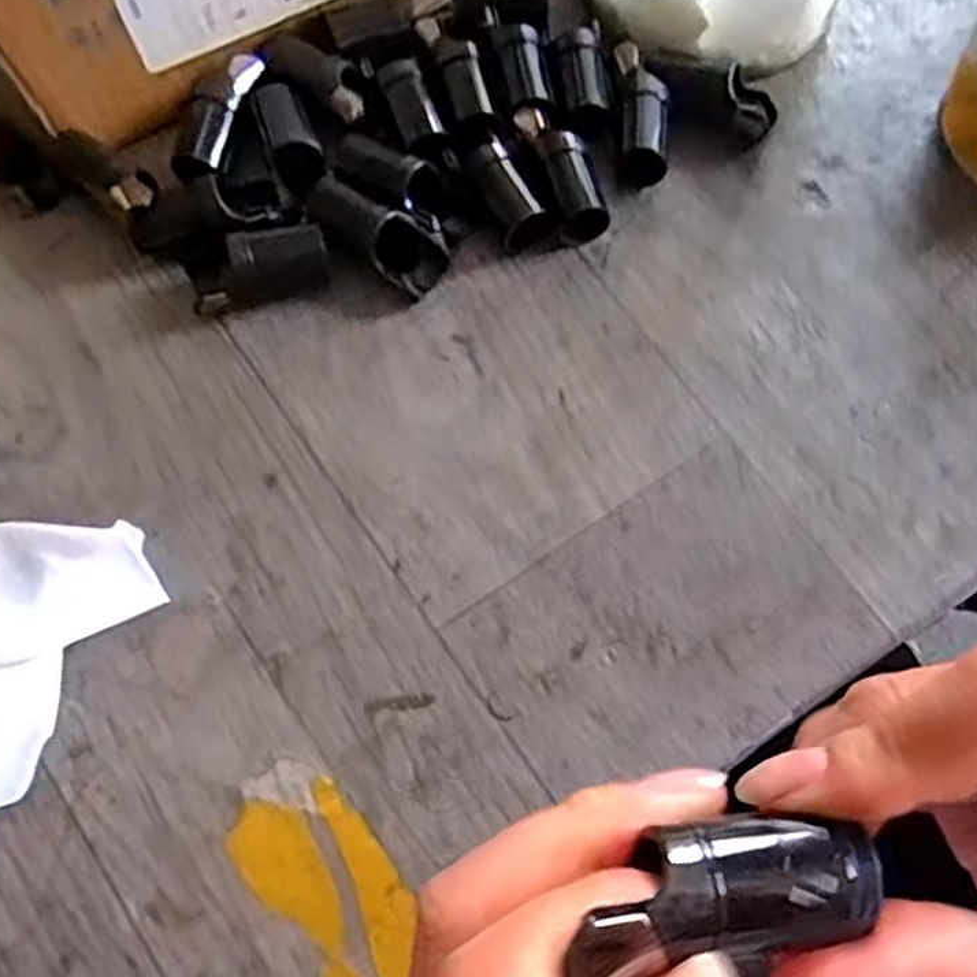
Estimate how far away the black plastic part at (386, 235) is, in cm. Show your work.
Opposite edges: (318, 180), (439, 281)
Actual size ≈ 5.9 cm
Size in pixels = √((439 − 318)² + (281 − 180)²) = 158 px
Focal length ≈ 930 px
Distance from the camera = focal length × actual size / size in pixels = 930 × 5.9 / 158 = 34.7 cm
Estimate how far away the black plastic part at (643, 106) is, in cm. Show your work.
Opposite edges: (631, 41), (640, 189)
Actual size ≈ 5.7 cm
Size in pixels = √((640 − 631)² + (189 − 41)²) = 148 px
Distance from the camera = focal length × actual size / size in pixels = 930 × 5.7 / 148 = 35.8 cm
